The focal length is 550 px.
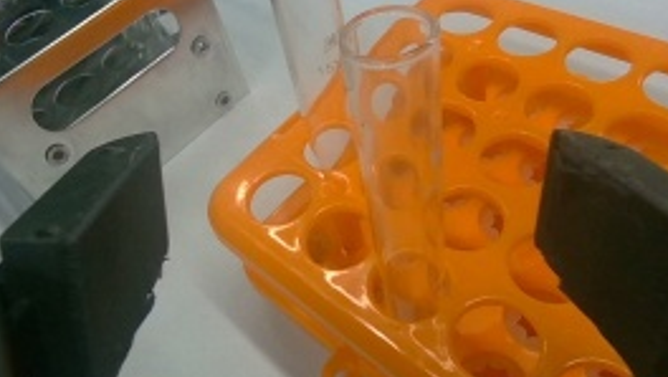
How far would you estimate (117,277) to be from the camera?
7.9cm

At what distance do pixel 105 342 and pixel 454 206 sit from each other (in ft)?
0.306

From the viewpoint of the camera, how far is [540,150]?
14.6 cm

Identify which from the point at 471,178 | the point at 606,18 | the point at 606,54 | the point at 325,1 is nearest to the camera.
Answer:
the point at 325,1

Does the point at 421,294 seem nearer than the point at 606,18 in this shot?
Yes

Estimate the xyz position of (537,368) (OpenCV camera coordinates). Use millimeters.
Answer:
(41, 36, 113)

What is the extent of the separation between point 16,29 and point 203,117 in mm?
81

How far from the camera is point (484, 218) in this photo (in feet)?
0.456

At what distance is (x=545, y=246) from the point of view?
0.310ft

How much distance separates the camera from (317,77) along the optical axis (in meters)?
0.130

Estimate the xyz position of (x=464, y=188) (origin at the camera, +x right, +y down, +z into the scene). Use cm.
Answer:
(3.3, 0.0, 14.2)

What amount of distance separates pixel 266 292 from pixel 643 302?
11.3 centimetres

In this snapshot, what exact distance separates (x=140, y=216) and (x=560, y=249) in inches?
2.69

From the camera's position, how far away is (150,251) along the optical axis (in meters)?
0.092

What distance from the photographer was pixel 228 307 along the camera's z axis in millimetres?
190

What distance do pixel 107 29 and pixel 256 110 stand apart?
76 mm

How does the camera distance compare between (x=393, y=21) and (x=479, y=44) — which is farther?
(x=479, y=44)

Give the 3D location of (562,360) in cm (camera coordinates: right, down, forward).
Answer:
(4.6, 3.5, 11.3)

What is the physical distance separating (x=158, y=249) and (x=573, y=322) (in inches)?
3.35

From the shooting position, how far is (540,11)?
0.582ft

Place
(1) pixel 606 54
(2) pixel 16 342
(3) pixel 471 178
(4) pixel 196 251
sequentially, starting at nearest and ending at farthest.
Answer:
1. (2) pixel 16 342
2. (3) pixel 471 178
3. (1) pixel 606 54
4. (4) pixel 196 251

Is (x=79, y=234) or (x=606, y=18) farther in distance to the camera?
(x=606, y=18)

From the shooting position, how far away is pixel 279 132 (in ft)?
0.551
